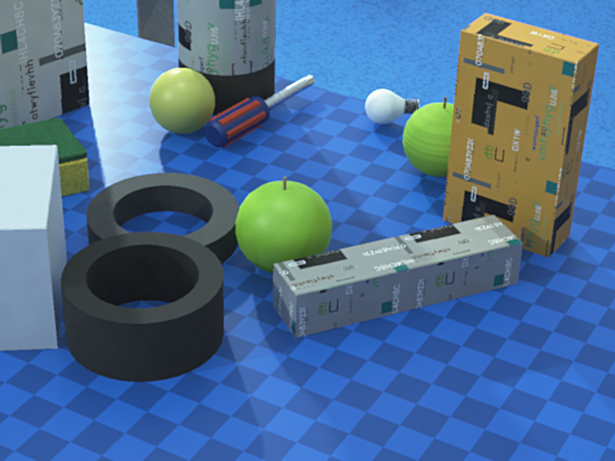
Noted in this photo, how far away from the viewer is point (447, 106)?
110.9 cm

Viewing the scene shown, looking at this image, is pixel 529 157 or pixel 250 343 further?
pixel 529 157

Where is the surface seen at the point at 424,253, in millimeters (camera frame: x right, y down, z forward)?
(83, 16, 964)

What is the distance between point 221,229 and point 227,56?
22.8 centimetres

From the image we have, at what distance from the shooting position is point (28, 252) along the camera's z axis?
0.876m

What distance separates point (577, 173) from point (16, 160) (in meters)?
0.413

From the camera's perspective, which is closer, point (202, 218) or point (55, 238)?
point (55, 238)

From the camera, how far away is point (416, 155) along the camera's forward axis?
110.3 centimetres

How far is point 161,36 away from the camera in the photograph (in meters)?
2.467

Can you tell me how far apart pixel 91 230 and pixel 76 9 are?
0.253 m

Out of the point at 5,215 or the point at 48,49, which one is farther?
the point at 48,49

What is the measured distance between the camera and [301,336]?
3.080ft

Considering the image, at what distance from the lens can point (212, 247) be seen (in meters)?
0.996

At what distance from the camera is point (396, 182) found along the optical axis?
3.670 feet

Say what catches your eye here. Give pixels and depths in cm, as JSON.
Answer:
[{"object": "box", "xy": [519, 129], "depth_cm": 99.2}, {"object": "screwdriver", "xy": [248, 115], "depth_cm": 116.7}]

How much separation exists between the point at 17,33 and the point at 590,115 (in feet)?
6.537

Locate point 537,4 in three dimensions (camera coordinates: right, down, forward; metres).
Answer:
(0.584, -0.575, 3.436)

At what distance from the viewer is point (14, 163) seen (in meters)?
0.935
